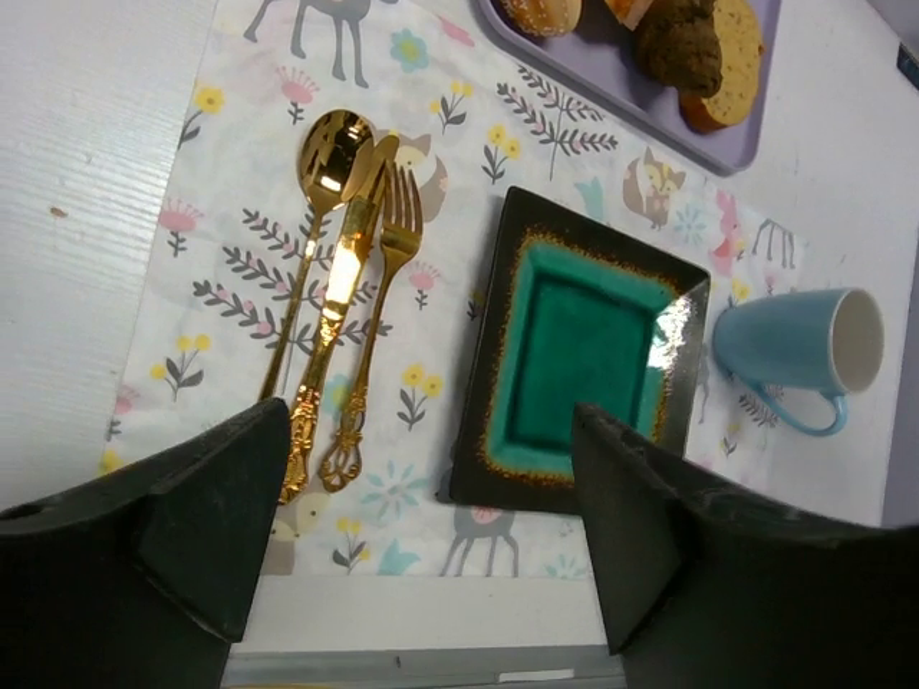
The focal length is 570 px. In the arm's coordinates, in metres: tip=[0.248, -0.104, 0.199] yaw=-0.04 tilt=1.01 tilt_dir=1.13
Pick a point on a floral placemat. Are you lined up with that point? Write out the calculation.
Floral placemat: pixel (447, 217)
Spot straight below the gripper: (259, 383)
Error right in the picture: about 0.115 m
Error up in the picture: about 0.105 m
Picture right, in the arm's axes = (cos(yaw), sin(yaw)) = (cos(-0.04), sin(-0.04)) = (0.999, -0.040)
Picture up, in the arm's axes = (-sin(yaw), cos(yaw)) = (0.040, 0.999)
Move = error right * picture right + error up * picture up = 0.115 * (0.999, -0.040) + 0.105 * (0.040, 0.999) = (0.119, 0.100) m
New position = tip + move = (0.248, -0.104) + (0.119, 0.100) = (0.367, -0.004) m
Length of the move = sqrt(0.119^2 + 0.100^2) = 0.155 m
Lined up (within 0.02 m)? 0.155 >= 0.02, so no
